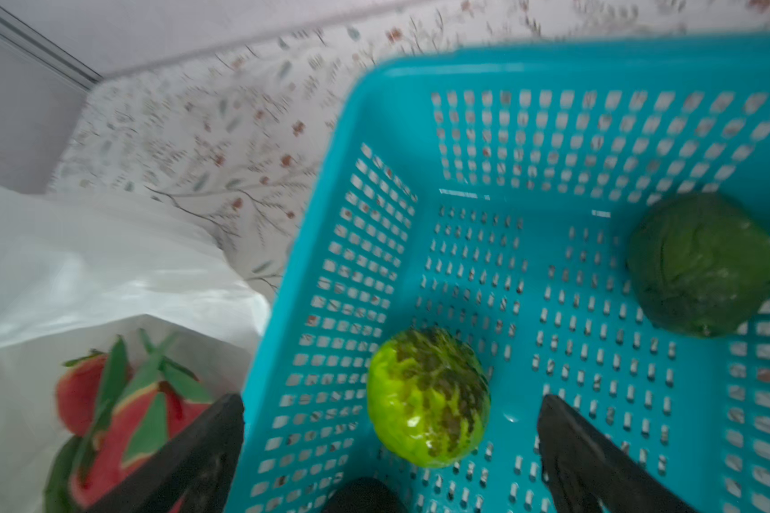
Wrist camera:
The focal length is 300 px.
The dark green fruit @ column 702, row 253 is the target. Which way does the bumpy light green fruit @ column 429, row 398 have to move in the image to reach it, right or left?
right

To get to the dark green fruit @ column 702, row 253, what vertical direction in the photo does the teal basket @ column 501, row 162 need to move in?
down

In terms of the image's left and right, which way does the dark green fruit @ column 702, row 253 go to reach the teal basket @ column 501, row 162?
left

